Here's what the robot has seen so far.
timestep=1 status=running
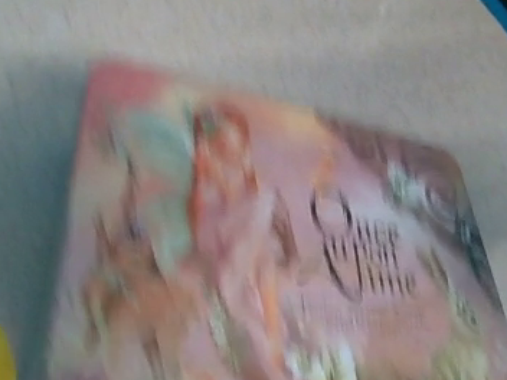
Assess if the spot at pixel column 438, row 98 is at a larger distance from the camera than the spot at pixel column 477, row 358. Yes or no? Yes
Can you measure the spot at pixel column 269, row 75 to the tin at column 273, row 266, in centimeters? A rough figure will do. I'd say 24 cm.
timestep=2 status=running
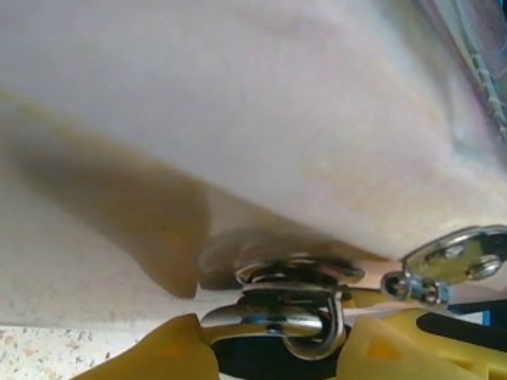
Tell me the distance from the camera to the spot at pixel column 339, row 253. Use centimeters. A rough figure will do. The spot at pixel column 339, row 253 sits about 9 cm away.
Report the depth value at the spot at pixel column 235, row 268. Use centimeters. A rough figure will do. About 9 cm from the camera.
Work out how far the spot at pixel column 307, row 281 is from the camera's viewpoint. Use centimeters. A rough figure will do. 9 cm from the camera.
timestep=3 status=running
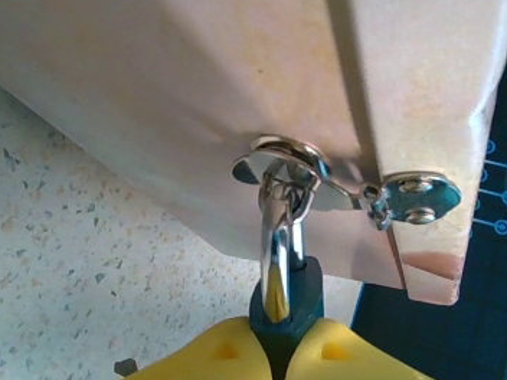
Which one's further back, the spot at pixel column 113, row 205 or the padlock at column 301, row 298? That's the spot at pixel column 113, row 205.
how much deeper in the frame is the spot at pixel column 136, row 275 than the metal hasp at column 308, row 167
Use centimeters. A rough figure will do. Around 12 cm deeper.
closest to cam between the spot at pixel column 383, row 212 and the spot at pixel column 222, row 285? It's the spot at pixel column 383, row 212.
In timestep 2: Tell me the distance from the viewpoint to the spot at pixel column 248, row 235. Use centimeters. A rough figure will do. The depth is 8 cm.
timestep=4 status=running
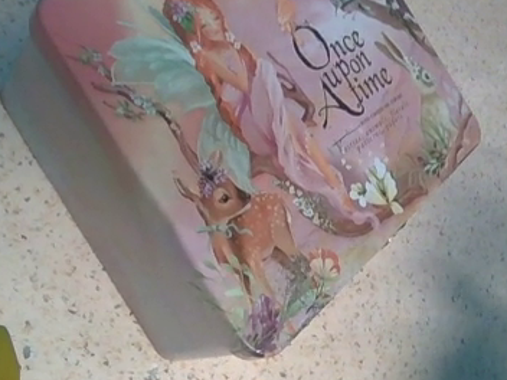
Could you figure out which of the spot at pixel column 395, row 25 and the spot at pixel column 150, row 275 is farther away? I'd go with the spot at pixel column 395, row 25.
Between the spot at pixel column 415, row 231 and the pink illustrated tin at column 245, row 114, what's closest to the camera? The pink illustrated tin at column 245, row 114 is nearer the lens.
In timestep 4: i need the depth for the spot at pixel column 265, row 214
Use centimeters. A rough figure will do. Around 26 cm.
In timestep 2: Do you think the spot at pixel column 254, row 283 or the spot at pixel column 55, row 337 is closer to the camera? The spot at pixel column 254, row 283 is nearer the lens.
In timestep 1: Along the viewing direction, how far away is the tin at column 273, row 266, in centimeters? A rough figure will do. Roughly 27 cm.
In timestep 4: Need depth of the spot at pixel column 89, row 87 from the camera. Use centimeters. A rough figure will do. Maybe 23 cm.
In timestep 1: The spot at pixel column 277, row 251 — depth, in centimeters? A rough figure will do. Around 27 cm.
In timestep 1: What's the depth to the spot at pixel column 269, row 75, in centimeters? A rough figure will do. Its depth is about 47 cm.
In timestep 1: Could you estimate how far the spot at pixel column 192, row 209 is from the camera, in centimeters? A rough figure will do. The depth is 26 cm.
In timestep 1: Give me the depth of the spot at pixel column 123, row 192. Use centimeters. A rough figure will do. About 25 cm from the camera.
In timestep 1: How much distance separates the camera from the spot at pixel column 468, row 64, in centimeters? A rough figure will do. 63 cm, roughly.
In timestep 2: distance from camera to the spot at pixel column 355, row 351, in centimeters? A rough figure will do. Close to 8 cm.
